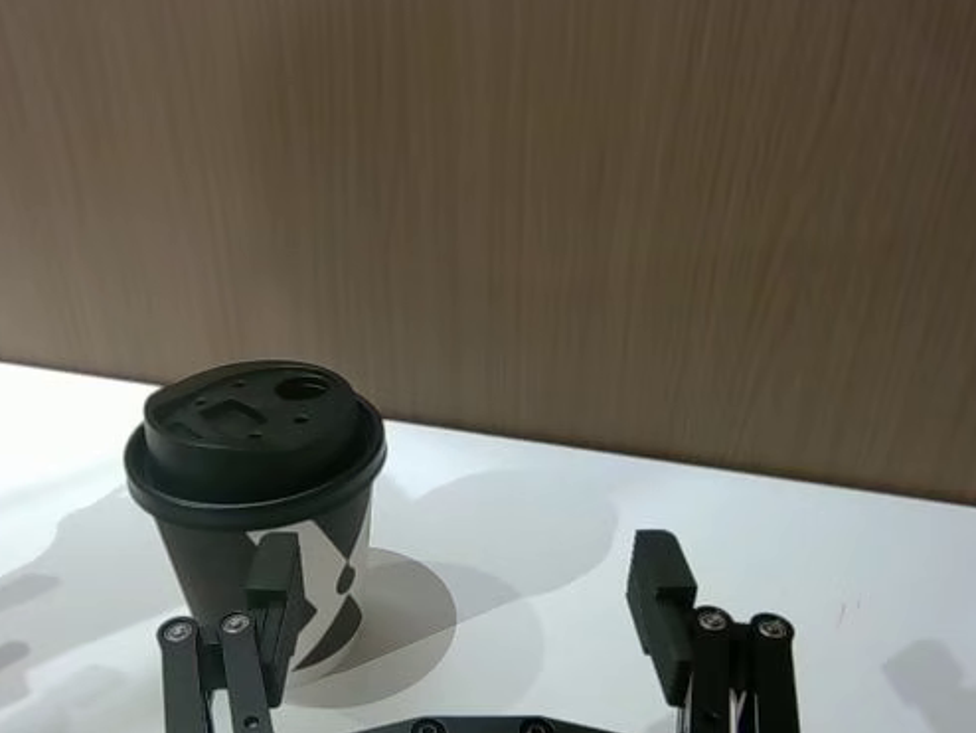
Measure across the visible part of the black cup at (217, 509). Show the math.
Physical size ≈ 7.9 cm
Edges: (132, 497), (365, 531)
Size in the image = √((365 − 132)² + (531 − 497)²) = 235 px
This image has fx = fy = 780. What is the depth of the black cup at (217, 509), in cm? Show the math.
Distance from the camera = focal length × physical size / size in the image = 780 × 7.9 / 235 = 26.2 cm
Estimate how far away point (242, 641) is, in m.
0.152
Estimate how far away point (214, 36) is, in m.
0.394
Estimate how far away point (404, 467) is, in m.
0.434
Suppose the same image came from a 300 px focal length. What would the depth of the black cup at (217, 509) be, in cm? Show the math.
Distance from the camera = focal length × physical size / size in the image = 300 × 7.9 / 235 = 10.1 cm
